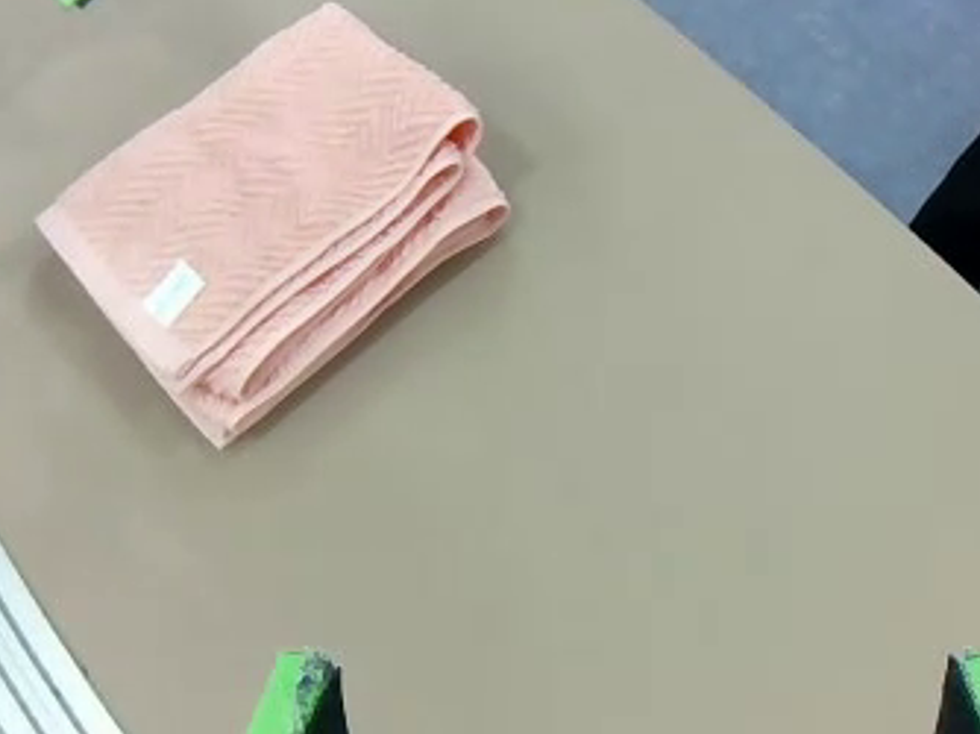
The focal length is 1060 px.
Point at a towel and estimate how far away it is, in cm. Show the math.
Pixel: (242, 239)
Edge pixels: (124, 334), (442, 82)
Apparent size = √((442 − 124)² + (334 − 82)²) = 406 px
Real size ≈ 25.4 cm
Distance from the camera = focal length × real size / apparent size = 1060 × 25.4 / 406 = 66.3 cm
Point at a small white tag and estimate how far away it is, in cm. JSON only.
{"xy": [171, 298], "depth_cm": 61.3}
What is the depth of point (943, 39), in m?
1.912
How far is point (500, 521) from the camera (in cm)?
62.6
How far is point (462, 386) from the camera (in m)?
0.657
